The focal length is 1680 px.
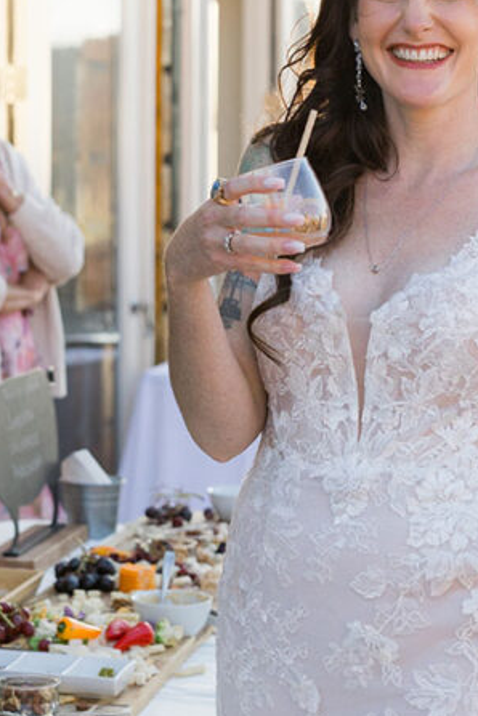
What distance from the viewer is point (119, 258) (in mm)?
6229

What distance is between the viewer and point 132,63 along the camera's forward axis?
240 inches

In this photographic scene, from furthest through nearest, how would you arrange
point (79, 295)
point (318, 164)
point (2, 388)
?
1. point (79, 295)
2. point (2, 388)
3. point (318, 164)

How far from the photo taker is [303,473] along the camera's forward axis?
2183 millimetres

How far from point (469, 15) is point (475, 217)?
0.89 feet

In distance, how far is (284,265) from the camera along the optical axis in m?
1.97

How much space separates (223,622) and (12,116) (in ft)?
11.7

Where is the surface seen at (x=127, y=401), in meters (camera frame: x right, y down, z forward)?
(-0.41, 0.16, 6.38)

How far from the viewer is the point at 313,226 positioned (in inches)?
75.7

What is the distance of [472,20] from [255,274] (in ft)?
1.60

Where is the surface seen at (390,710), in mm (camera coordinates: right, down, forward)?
(184, 423, 2071)

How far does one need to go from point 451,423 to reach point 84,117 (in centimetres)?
399

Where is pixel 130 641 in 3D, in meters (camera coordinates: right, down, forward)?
(-0.17, 0.44, 2.71)

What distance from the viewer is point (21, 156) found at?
5.02 metres

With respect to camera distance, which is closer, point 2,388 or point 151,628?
point 151,628

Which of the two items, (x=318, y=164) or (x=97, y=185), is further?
(x=97, y=185)

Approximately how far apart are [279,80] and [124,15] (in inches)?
143

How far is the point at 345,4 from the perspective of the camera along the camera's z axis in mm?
2364

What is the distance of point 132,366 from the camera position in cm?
633

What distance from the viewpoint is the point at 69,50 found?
18.9 feet

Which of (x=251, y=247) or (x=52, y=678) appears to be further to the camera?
(x=52, y=678)

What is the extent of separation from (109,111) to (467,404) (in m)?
4.14

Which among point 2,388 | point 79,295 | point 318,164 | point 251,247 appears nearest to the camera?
point 251,247
